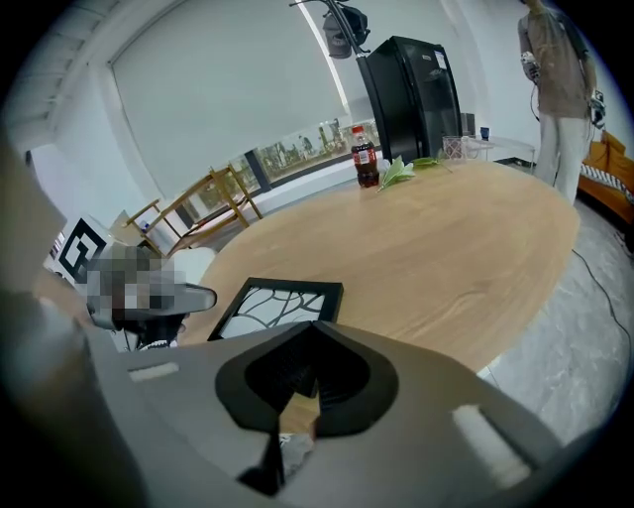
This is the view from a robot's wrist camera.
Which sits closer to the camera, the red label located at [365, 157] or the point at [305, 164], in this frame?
The red label located at [365, 157] is the nearer one.
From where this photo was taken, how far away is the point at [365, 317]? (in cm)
It's roughly 13.5 cm from the lens.
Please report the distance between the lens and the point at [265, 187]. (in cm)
It's about 117.7 cm away.
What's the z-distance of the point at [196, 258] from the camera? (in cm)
That's 61.9 cm.
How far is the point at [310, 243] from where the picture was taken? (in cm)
Estimated at 26.7 cm.
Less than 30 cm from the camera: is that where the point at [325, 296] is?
Yes.
